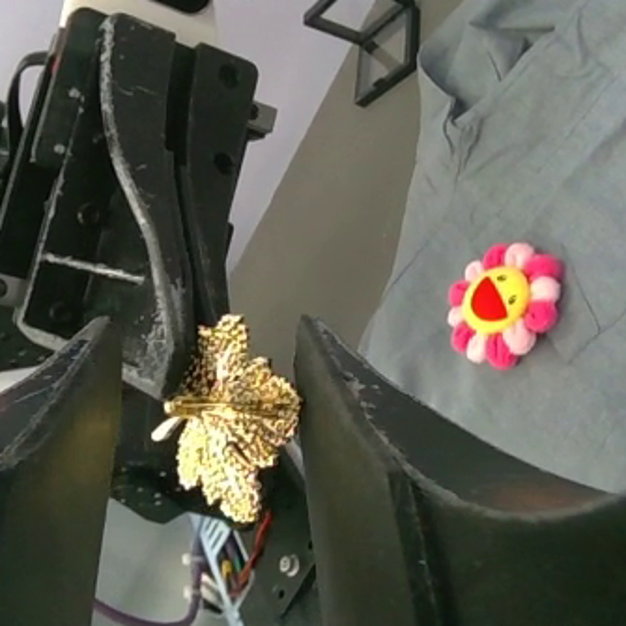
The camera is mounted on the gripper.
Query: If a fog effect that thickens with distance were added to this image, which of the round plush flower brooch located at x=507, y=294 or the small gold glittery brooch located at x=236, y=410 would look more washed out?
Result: the round plush flower brooch
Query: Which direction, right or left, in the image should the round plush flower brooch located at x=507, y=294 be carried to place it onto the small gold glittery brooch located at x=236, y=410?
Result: left
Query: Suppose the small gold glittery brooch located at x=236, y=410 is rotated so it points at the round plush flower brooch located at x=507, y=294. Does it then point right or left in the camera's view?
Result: right
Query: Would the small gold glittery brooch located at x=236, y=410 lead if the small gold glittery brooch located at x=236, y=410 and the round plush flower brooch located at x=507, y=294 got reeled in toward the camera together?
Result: yes
